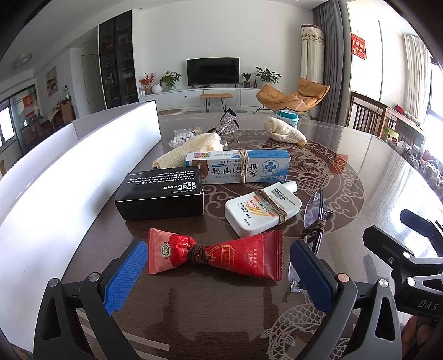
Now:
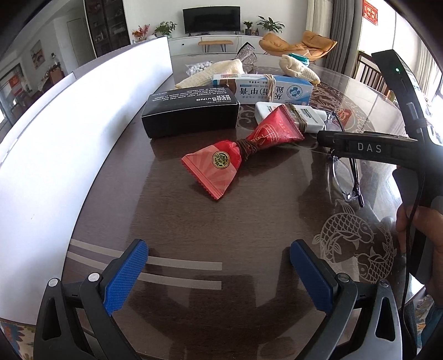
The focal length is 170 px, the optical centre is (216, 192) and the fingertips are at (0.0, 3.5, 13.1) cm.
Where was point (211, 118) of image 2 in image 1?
[177, 207]
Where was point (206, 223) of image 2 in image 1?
[160, 311]
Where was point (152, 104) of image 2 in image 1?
[126, 187]
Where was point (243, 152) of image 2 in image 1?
[190, 257]
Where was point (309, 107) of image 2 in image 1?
[284, 186]
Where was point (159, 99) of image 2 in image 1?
[133, 181]
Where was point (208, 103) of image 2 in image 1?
[172, 193]
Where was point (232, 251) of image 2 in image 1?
[179, 338]
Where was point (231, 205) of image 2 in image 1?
[184, 298]
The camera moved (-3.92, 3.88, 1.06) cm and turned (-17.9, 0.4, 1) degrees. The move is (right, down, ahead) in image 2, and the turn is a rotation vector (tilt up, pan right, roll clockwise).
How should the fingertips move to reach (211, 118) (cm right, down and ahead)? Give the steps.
In image 1: (177, 207)
Lens distortion: small
Without the rotation = (177, 207) rotated by (17.9, -0.4, -1) degrees = (175, 154)
Shift in x = 175 - 211 = -36 px
Pixels from centre = 175 - 216 = -41 px
Depth = (focal length · move right - pixels from centre · move ahead) / shift = (170 · (-3.92) - (-41) · 1.06) / (-36) = (-666.4 - (-43.46)) / (-36) = -622.94 / (-36) = 17.3 cm
Right of the camera ≈ -0.6 cm
Down from the camera ≈ -8.0 cm
Offset = (right, down, depth) - fingertips = (-0.6, -8.0, 17.3) - (0.0, 3.5, 13.1) = (-0.6, -11.5, 4.2) cm
Between the fingers? no
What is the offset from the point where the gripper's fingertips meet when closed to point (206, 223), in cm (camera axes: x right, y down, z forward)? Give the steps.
In image 1: (160, 311)
Lens distortion: too large to triangulate
Depth by eye ≈ 12.7 cm
Right of the camera = (x - centre x) · depth / focal length = (206 - 216) · 12.7 / 170 = -0.7 cm
Down from the camera = (y - centre y) · depth / focal length = (223 - 192) · 12.7 / 170 = 2.3 cm
Offset = (right, down, depth) - fingertips = (-0.7, 2.3, 12.7) - (0.0, 3.5, 13.1) = (-0.7, -1.2, -0.4) cm
Between the fingers? maybe
